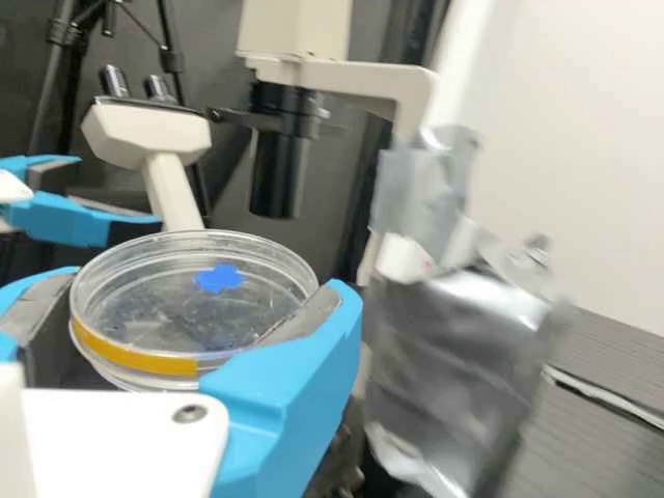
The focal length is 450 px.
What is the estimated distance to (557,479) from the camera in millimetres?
305

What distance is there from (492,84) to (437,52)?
0.878 meters

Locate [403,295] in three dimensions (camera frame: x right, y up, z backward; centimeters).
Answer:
(4.2, -2.9, -28.4)

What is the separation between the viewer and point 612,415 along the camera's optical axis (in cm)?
39.3

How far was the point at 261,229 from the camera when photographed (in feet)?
3.489

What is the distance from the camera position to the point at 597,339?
1.808 ft

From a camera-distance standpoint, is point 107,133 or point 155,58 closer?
point 107,133

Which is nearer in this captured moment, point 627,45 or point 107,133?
point 107,133

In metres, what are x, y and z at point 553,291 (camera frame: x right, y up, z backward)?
(0.147, -0.029, -0.308)

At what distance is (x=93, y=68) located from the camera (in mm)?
781

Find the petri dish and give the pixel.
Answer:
(156, 310)

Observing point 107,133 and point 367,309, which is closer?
point 367,309

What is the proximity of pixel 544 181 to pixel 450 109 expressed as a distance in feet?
2.400

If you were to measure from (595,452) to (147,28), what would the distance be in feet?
2.771

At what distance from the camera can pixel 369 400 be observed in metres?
0.320

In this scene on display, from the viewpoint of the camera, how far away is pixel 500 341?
253mm

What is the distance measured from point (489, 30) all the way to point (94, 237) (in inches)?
13.05

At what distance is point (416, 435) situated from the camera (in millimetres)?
298
